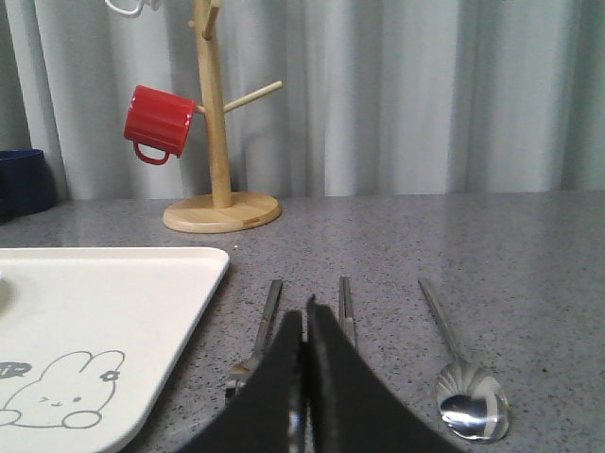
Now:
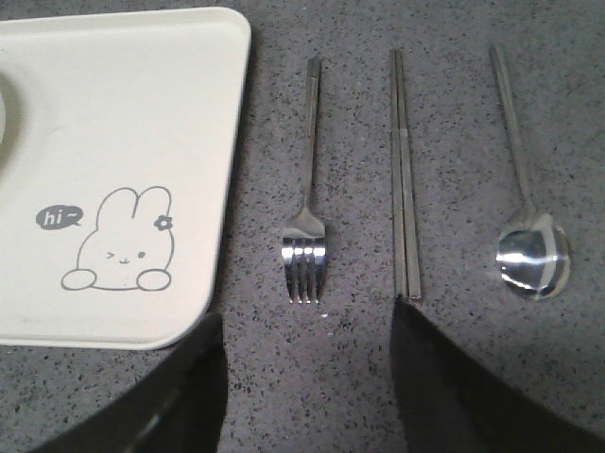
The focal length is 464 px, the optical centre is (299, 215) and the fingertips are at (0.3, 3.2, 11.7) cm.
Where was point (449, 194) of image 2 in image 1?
[391, 363]
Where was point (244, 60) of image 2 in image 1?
[218, 276]
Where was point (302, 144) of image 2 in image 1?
[258, 327]
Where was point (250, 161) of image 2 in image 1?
[209, 337]
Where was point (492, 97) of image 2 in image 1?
[423, 306]
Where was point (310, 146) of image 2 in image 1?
[266, 325]
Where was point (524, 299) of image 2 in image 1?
[469, 442]
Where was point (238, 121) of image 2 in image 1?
[203, 310]
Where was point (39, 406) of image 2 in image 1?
out of view
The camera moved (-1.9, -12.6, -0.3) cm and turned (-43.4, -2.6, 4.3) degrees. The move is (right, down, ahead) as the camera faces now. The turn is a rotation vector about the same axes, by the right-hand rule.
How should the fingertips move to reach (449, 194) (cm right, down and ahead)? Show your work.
In image 1: (391, 363)
Lens distortion: small
Without the rotation = (391, 363) rotated by (43.4, 2.6, -4.3) degrees = (418, -18)
Shift in y = -18 - 194 = -212 px
Pixels from centre = -18 - 215 = -233 px
Depth = (focal length · move down - pixels from centre · move ahead) / shift = (464 · (-12.6) - (-233) · (-0.3)) / (-212) = (-5846.4 - 69.9) / (-212) = -5916.3 / (-212) = 27.9 cm
Right of the camera = (x - centre x) · depth / focal length = (449 - 299) · 27.9 / 464 = 9.0 cm
Down from the camera = (y - centre y) · depth / focal length = (194 - 215) · 27.9 / 464 = -1.3 cm
Offset = (right, down, depth) - fingertips = (9.0, -1.3, 27.9) - (0.3, 3.2, 11.7) = (8.7, -4.5, 16.2) cm
Between the fingers? no
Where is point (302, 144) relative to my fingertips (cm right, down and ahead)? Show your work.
In image 1: (258, 327)
Lens distortion: small
Without the rotation = (258, 327) rotated by (43.4, 2.6, -4.3) degrees = (271, -48)
Shift in y = -48 - 144 = -192 px
Pixels from centre = -48 - 215 = -263 px
Depth = (focal length · move down - pixels from centre · move ahead) / shift = (464 · (-12.6) - (-263) · (-0.3)) / (-192) = (-5846.4 - 78.9) / (-192) = -5925.3 / (-192) = 30.9 cm
Right of the camera = (x - centre x) · depth / focal length = (302 - 299) · 30.9 / 464 = 0.2 cm
Down from the camera = (y - centre y) · depth / focal length = (144 - 215) · 30.9 / 464 = -4.7 cm
Offset = (right, down, depth) - fingertips = (0.2, -4.7, 30.9) - (0.3, 3.2, 11.7) = (-0.1, -7.9, 19.2) cm
Between the fingers? no
